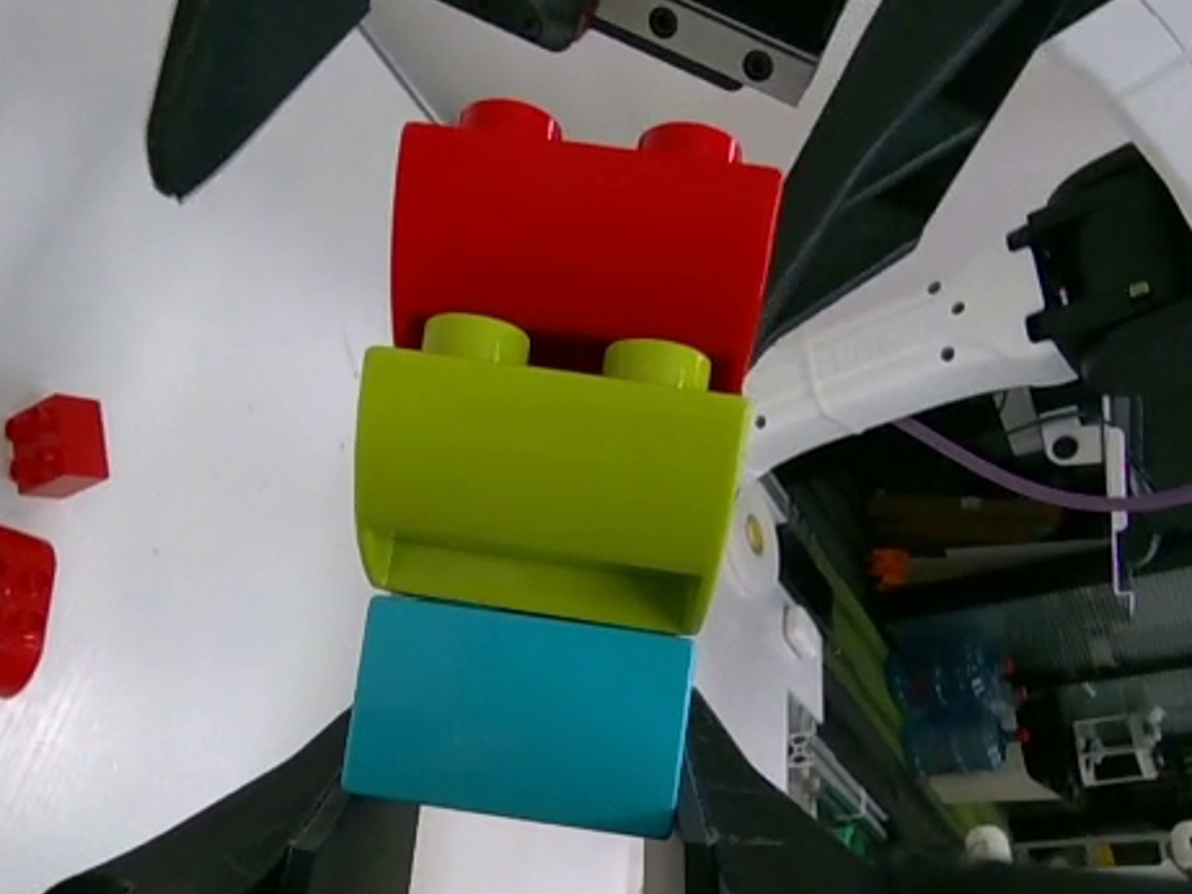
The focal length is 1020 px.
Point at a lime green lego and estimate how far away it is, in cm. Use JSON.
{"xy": [526, 489], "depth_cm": 8.5}
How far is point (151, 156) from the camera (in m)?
0.156
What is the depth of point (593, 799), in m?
0.093
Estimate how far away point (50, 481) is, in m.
0.377
